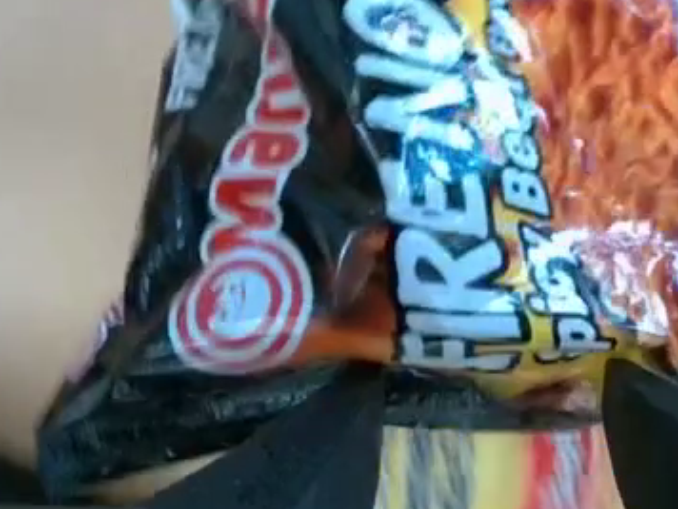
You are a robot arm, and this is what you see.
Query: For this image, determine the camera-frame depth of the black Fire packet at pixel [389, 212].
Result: Approximately 9.1 cm.
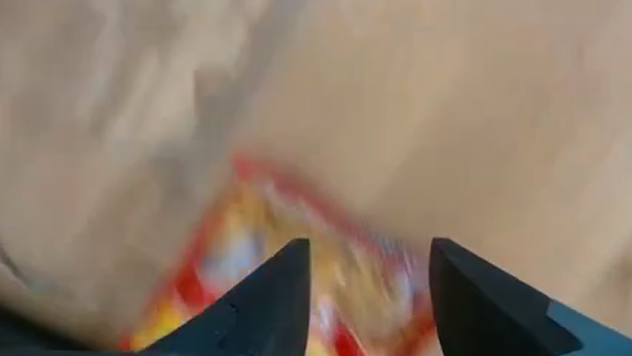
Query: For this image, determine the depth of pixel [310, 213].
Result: Approximately 23.2 cm.
